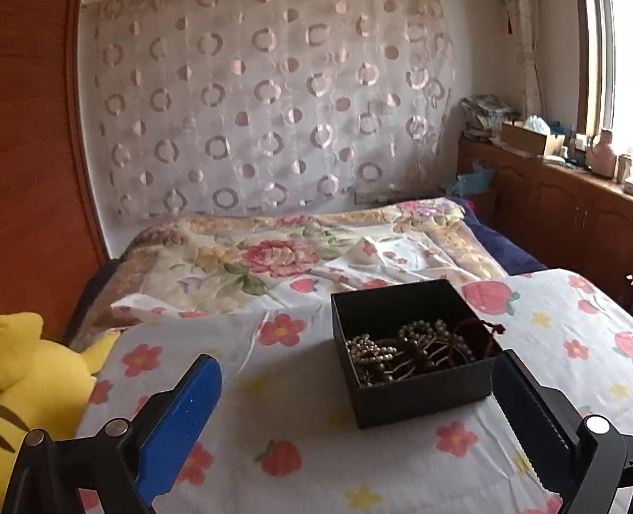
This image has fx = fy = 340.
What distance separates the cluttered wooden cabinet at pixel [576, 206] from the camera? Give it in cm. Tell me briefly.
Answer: Maybe 120.6 centimeters.
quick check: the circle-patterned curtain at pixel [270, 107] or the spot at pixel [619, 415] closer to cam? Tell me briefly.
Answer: Closer: the spot at pixel [619, 415]
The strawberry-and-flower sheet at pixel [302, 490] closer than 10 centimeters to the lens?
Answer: Nope.
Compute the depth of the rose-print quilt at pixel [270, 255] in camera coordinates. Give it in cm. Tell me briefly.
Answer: Estimated at 114.4 centimeters.
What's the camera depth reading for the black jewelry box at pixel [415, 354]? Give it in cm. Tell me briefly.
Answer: About 28.6 centimeters.
